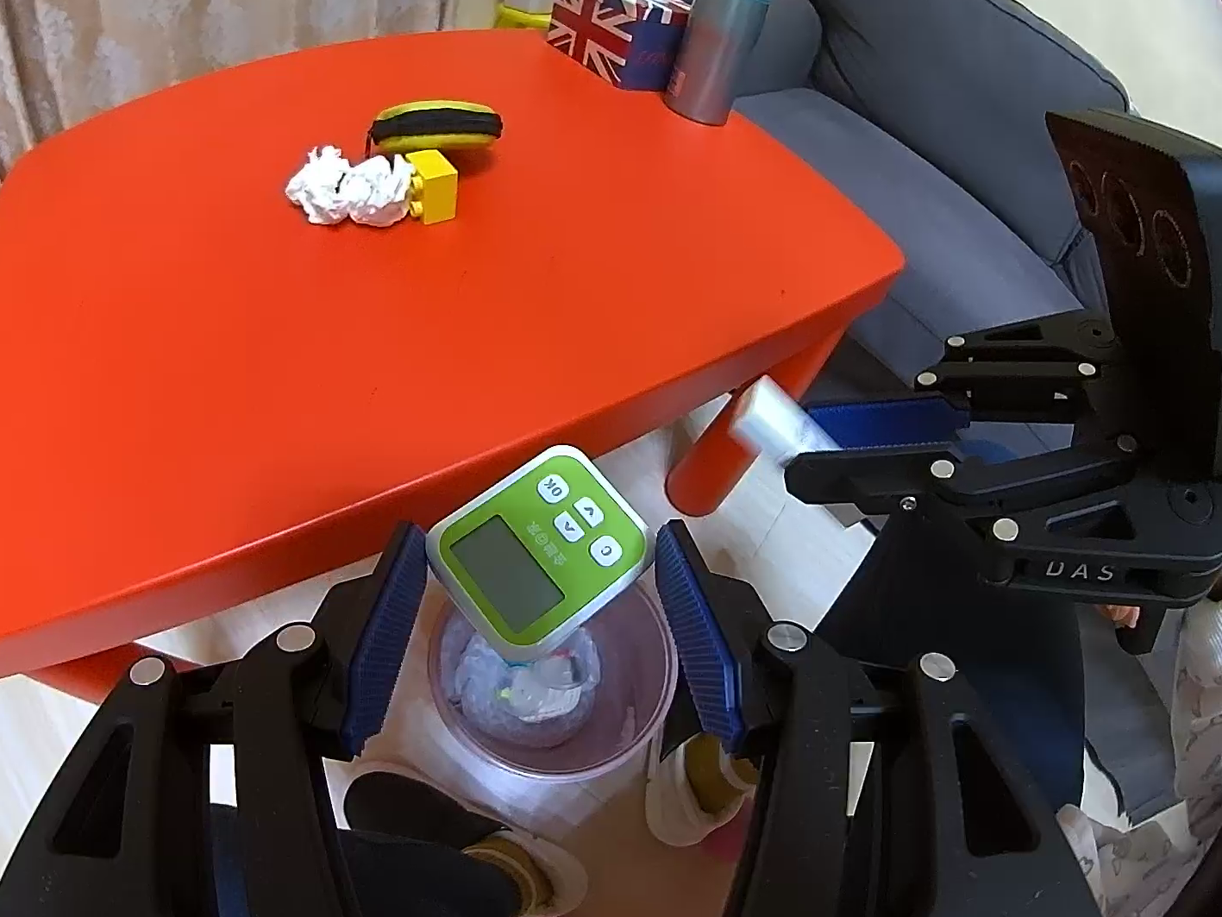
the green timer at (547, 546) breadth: 4.7 cm.
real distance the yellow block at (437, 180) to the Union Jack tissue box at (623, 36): 31.4 cm.
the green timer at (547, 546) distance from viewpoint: 12.2 cm.
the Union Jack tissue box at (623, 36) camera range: 41.8 cm.
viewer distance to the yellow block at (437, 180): 26.1 cm.
